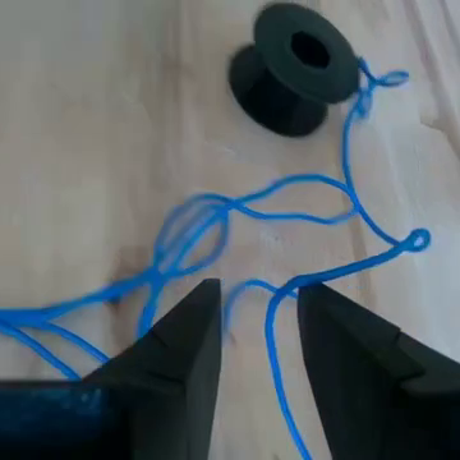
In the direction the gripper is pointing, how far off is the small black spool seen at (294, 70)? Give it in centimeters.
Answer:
Roughly 12.7 cm.
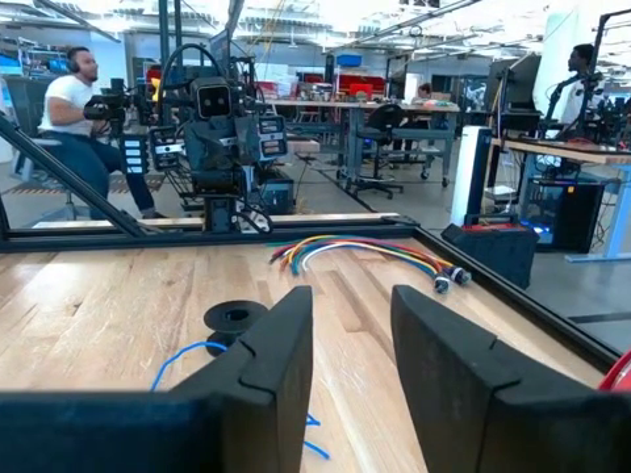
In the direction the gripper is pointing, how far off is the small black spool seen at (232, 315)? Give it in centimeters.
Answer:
Roughly 28.4 cm.
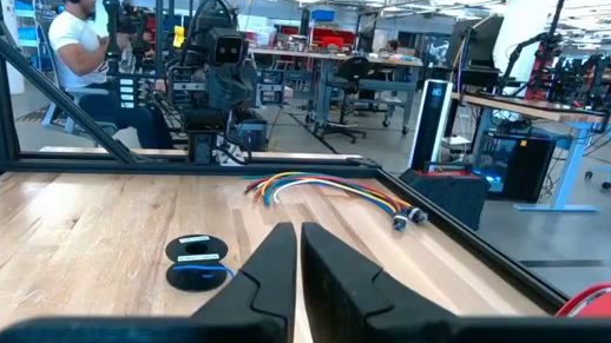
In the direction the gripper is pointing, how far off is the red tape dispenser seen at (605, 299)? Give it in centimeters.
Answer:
Roughly 12.4 cm.
